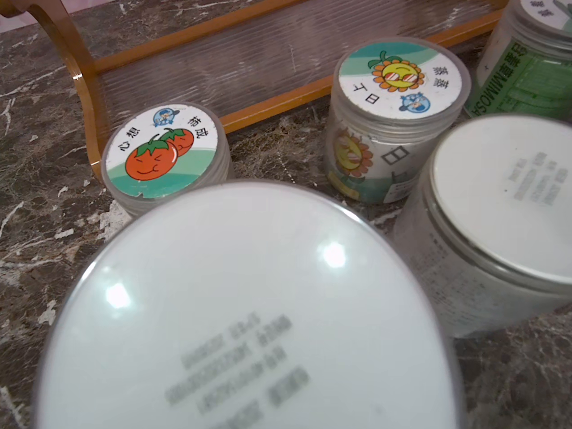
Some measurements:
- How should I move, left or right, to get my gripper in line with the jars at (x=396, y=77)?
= right
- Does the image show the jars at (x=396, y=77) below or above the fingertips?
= above
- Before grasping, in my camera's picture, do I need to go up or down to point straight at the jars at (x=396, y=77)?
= up
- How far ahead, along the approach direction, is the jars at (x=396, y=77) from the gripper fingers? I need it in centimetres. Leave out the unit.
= 15.0
